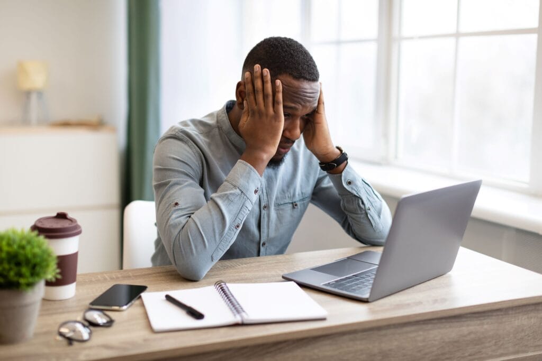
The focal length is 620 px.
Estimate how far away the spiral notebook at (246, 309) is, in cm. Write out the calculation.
Opposite edges: (145, 312), (314, 299)
Actual span across the view ~ 33.9 cm
Apparent span = sqrt((314 - 145)**2 + (312 - 299)**2) = 169 px
Distance from the camera = focal length * actual span / apparent span = 620 * 33.9 / 169 = 124.4 cm
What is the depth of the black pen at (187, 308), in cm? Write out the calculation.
Opposite edges: (164, 295), (203, 318)
Actual span across the view ~ 8.7 cm
Apparent span = sqrt((203 - 164)**2 + (318 - 295)**2) = 45 px
Distance from the camera = focal length * actual span / apparent span = 620 * 8.7 / 45 = 119.9 cm
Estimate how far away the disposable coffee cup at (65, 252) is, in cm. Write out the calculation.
Opposite edges: (54, 215), (70, 298)
Actual span across the view ~ 17.4 cm
Apparent span = sqrt((70 - 54)**2 + (298 - 215)**2) = 85 px
Distance from the camera = focal length * actual span / apparent span = 620 * 17.4 / 85 = 126.9 cm
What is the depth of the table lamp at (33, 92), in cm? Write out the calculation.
Opposite edges: (32, 60), (32, 125)
Actual span across the view ~ 36.2 cm
Apparent span = 125 - 60 = 65 px
Distance from the camera = focal length * actual span / apparent span = 620 * 36.2 / 65 = 345.3 cm
